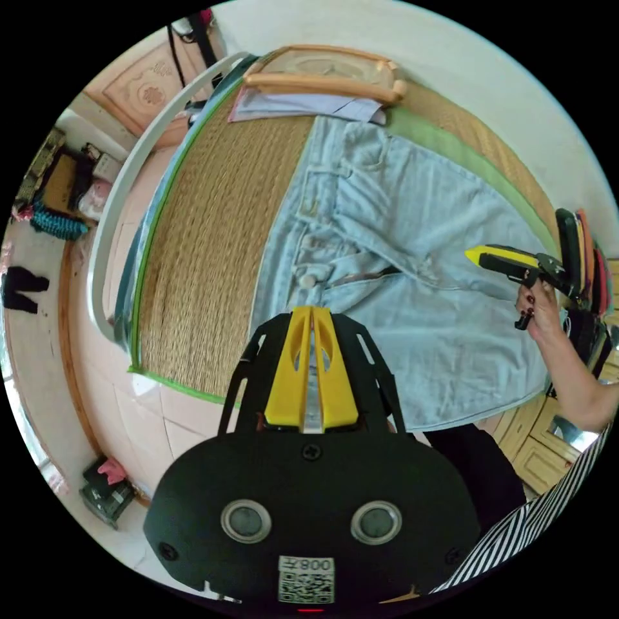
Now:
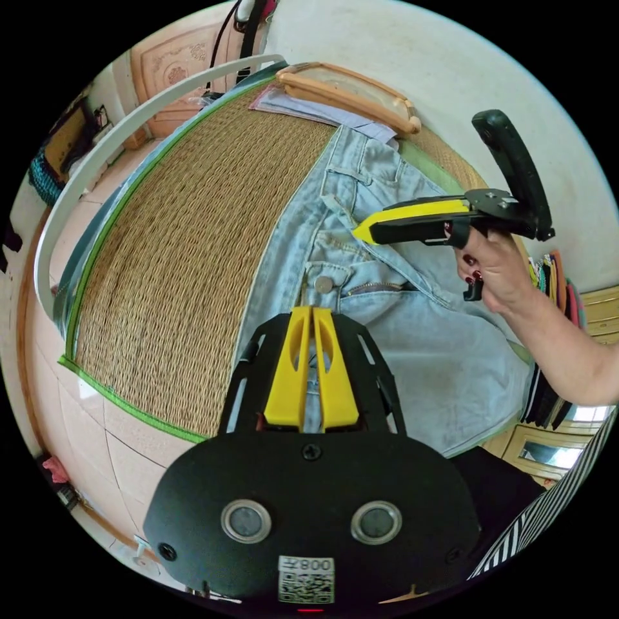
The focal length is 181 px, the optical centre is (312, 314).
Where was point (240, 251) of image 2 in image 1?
[248, 266]
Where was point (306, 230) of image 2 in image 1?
[293, 238]
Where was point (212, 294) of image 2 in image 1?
[234, 302]
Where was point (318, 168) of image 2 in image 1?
[300, 172]
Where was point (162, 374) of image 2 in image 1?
[209, 362]
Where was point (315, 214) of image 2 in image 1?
[300, 221]
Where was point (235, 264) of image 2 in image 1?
[246, 277]
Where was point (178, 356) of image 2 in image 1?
[218, 349]
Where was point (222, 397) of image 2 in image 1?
hidden
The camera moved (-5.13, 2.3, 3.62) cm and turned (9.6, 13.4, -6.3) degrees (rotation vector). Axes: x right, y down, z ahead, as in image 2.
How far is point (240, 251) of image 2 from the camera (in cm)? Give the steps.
Same point in image 1: (248, 266)
Lens distortion: small
Without the rotation = (248, 266) rotated by (-9.6, -13.4, 6.3) degrees = (203, 284)
Parallax in x = 203 - 240 = -37 px
Pixels from centre = 203 - 312 = -109 px
Depth = (focal length · move right - pixels from centre · move ahead) / parallax = (181 · (-5.13) - (-109) · 3.62) / (-37) = (-928.53 - (-394.58)) / (-37) = -533.95 / (-37) = 14.4 cm
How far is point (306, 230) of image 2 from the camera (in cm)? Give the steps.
Same point in image 1: (293, 238)
Lens distortion: small
Without the rotation = (293, 238) rotated by (-9.6, -13.4, 6.3) degrees = (258, 265)
Parallax in x = 258 - 306 = -48 px
Pixels from centre = 258 - 312 = -54 px
Depth = (focal length · move right - pixels from centre · move ahead) / parallax = (181 · (-5.13) - (-54) · 3.62) / (-48) = (-928.53 - (-195.48)) / (-48) = -733.05 / (-48) = 15.3 cm
